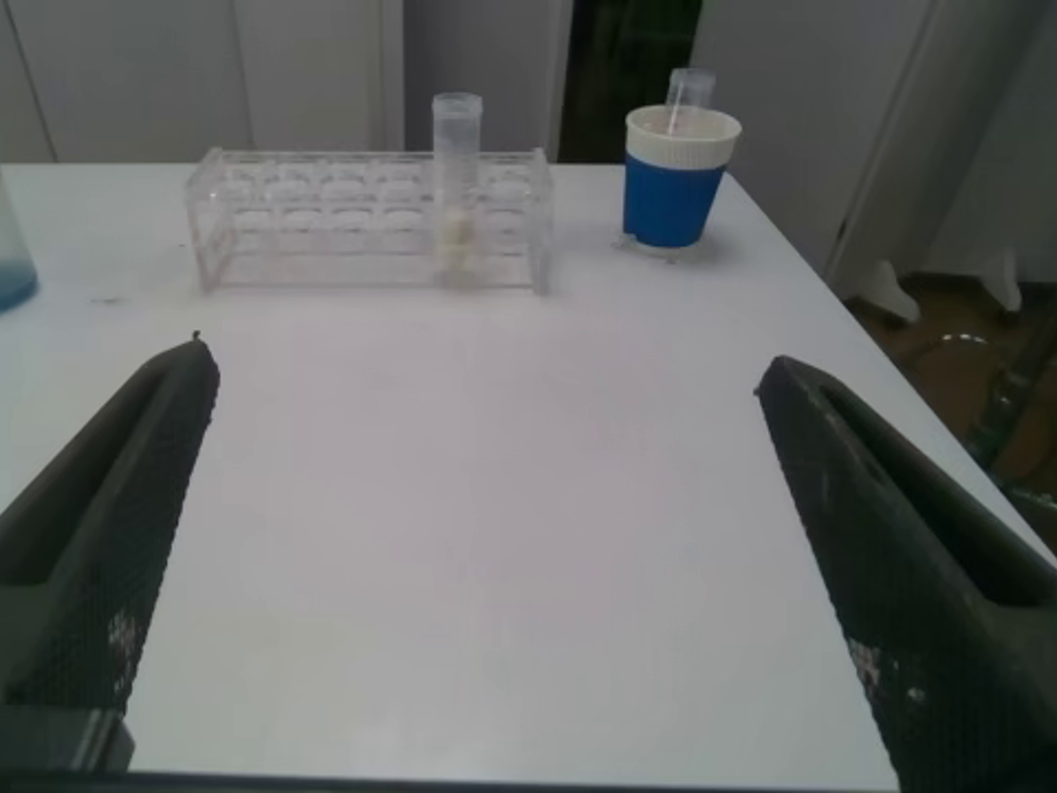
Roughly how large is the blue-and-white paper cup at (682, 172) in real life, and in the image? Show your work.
Physical span ≈ 9.7 cm
Edge pixels: (680, 248), (684, 109)
Span in pixels = sqrt((684 - 680)^2 + (248 - 109)^2) = 139 px
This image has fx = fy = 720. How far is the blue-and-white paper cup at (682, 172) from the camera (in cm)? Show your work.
Depth = focal length * physical span / span in pixels = 720 * 9.7 / 139 = 50.2 cm
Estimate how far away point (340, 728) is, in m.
0.254
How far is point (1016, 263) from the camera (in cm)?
174.7
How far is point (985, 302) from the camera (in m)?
1.765
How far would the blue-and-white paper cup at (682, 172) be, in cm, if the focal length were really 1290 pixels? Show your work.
Depth = focal length * physical span / span in pixels = 1290 * 9.7 / 139 = 90.0 cm
